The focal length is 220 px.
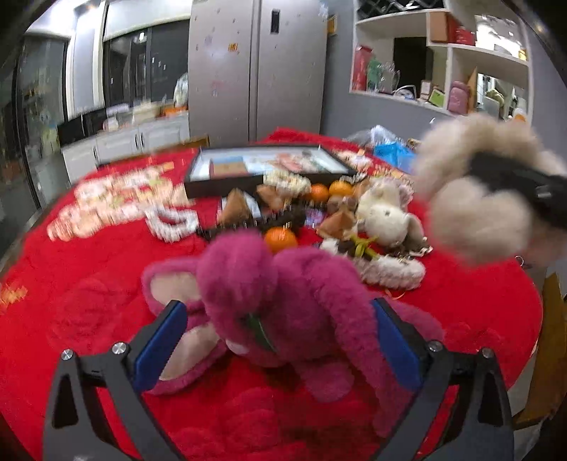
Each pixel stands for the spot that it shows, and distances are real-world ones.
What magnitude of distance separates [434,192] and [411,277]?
0.16m

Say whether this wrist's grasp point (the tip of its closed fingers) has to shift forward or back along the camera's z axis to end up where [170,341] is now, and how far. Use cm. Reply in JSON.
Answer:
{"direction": "back", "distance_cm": 5.0}

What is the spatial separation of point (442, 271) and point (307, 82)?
1.45 m

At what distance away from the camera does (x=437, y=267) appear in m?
0.22

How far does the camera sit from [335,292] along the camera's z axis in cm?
10.2

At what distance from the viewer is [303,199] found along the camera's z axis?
32.6 centimetres

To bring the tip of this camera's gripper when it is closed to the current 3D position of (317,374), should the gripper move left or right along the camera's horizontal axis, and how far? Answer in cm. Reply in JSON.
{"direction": "right", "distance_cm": 2.5}

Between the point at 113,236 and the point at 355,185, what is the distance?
0.38 metres

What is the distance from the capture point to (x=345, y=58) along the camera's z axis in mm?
994

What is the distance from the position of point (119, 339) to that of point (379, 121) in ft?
4.07

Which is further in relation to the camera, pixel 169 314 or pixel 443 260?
pixel 443 260

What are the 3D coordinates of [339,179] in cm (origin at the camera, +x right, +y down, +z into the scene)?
(10.5, -9.7, 35.3)

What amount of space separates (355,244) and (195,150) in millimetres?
528

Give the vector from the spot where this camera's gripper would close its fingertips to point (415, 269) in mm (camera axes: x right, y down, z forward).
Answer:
(136, -3, 53)

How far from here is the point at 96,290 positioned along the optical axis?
0.16m

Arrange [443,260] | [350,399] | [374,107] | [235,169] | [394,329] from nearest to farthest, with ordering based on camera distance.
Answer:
[394,329], [350,399], [443,260], [235,169], [374,107]

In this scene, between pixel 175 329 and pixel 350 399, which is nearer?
pixel 175 329

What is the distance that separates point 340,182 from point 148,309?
317mm

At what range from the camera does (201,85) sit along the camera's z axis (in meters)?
1.04

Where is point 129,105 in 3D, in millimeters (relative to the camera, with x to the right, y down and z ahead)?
(-1434, -1267, 1450)

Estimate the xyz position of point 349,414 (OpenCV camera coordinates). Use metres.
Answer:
(0.048, 0.119, 0.105)

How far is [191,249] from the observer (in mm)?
229

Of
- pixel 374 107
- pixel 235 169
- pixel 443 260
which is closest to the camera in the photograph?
pixel 443 260

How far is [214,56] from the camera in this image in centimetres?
93.6

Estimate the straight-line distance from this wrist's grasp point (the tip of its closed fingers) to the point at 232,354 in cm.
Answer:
6.1

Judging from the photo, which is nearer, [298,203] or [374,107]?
[298,203]

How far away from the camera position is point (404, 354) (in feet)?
0.21
